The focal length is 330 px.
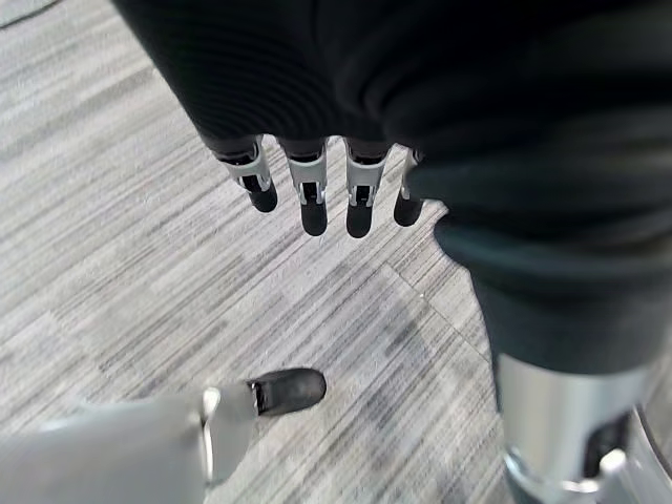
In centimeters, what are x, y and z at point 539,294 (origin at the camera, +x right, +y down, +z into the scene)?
(3.6, 0.4, 6.0)

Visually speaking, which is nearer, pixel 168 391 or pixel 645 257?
pixel 645 257

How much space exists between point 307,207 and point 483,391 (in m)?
0.498

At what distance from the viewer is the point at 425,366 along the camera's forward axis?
0.532 metres

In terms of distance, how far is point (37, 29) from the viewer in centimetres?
55.0

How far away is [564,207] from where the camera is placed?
0.168 feet

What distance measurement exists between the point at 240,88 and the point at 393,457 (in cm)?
53.2

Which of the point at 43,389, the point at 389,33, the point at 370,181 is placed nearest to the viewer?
the point at 389,33

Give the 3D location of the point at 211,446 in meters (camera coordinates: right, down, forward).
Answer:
(-0.095, 0.128, 0.238)

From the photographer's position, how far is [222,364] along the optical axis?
48.4 cm

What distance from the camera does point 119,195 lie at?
1.697ft

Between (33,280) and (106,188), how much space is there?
0.554 ft

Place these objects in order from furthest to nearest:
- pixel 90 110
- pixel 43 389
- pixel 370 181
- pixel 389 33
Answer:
pixel 90 110, pixel 43 389, pixel 370 181, pixel 389 33

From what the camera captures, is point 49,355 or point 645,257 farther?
point 49,355

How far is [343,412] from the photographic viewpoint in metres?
0.493

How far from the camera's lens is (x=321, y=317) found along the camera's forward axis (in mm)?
529

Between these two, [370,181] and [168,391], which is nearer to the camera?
[370,181]

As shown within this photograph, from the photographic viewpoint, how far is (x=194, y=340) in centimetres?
48.7

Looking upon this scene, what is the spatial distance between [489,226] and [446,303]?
0.535m

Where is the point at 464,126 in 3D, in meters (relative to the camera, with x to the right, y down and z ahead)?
(0.020, -0.024, 0.054)

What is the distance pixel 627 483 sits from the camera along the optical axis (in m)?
0.124

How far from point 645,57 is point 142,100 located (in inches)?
27.61

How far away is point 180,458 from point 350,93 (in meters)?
0.246
